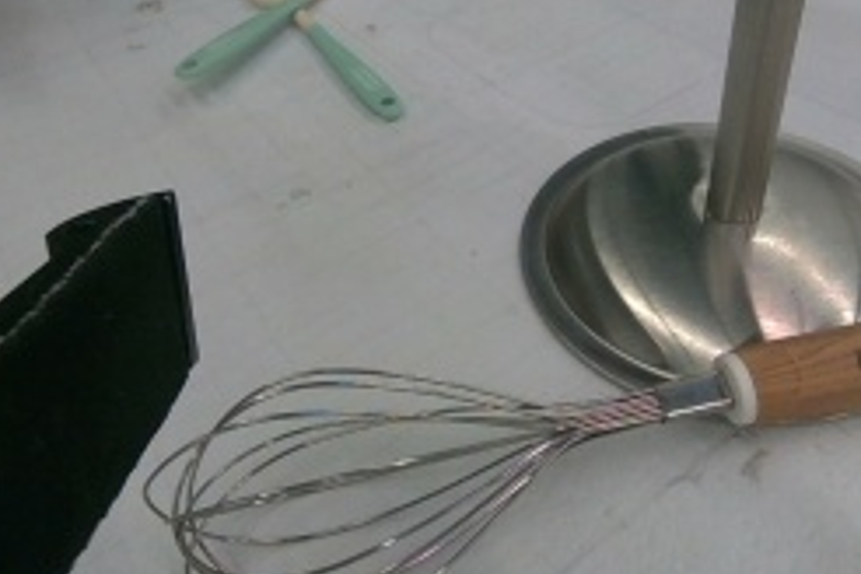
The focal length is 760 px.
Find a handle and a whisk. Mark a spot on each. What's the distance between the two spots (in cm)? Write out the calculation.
Handle: at (827, 372), depth ≈ 20.4 cm
Whisk: at (379, 460), depth ≈ 22.0 cm
Offset across the image ≈ 12.6 cm
Depth offset = 22.0 - 20.4 = 1.6 cm
Total distance = √(offset across the image² + depth offset²) = √(12.6² + 1.6²) = 12.7 cm
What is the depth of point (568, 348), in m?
0.245
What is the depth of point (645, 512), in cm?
20.2
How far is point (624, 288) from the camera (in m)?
0.257
